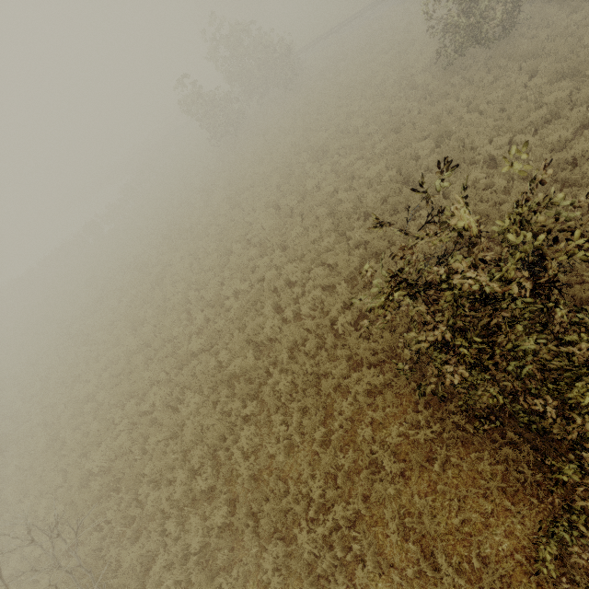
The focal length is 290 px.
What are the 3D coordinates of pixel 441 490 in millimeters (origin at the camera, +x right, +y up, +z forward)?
(2773, -3711, 5562)

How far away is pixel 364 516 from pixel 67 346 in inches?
735

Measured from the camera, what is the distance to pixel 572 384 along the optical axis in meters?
3.63

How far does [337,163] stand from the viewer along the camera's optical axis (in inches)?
557

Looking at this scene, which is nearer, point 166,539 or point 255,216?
point 166,539

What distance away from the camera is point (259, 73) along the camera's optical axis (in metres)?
24.8

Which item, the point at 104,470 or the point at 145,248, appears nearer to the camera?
the point at 104,470

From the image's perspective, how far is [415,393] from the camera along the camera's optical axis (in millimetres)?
6820

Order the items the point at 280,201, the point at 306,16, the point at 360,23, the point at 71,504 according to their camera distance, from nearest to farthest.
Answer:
the point at 71,504 < the point at 280,201 < the point at 360,23 < the point at 306,16

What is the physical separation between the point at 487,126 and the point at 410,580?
13237 mm

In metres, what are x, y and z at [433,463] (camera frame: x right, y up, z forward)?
(2.78, -3.38, 5.90)

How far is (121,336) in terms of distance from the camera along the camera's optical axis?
1445cm

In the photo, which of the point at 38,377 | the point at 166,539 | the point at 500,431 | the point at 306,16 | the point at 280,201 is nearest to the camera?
the point at 500,431

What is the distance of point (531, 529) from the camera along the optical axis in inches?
187

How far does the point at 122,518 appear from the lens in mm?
8445

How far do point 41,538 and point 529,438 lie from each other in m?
14.2

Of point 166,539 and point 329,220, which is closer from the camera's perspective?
point 166,539

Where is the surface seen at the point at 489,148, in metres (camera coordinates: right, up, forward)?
(6.42, 4.81, 9.72)
